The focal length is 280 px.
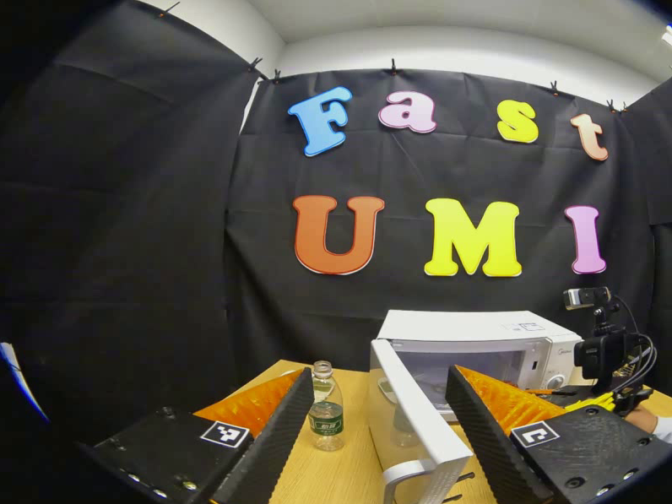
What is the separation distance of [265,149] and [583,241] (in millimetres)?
1279

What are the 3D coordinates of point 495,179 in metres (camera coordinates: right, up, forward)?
(0.566, 0.305, 0.818)

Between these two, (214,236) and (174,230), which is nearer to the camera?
(174,230)

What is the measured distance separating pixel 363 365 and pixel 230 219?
29.18 inches

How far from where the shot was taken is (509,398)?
85 mm

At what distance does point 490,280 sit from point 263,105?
47.68 inches

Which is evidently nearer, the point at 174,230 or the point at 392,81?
the point at 174,230

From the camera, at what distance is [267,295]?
908 mm

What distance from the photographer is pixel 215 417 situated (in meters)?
0.083

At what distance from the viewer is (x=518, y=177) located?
0.791m

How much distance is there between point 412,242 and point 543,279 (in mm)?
489

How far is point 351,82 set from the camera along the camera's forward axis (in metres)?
0.974

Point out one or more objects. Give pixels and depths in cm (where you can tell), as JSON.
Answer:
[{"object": "bottle", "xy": [326, 409], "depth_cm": 35.9}, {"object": "worktop", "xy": [338, 485]}]

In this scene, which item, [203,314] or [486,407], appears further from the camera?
[203,314]

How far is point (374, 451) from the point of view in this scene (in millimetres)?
363

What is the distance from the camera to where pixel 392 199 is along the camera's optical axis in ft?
2.926

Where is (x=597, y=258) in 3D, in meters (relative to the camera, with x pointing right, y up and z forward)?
(0.939, -0.028, 0.638)

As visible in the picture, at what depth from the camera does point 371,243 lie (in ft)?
2.883
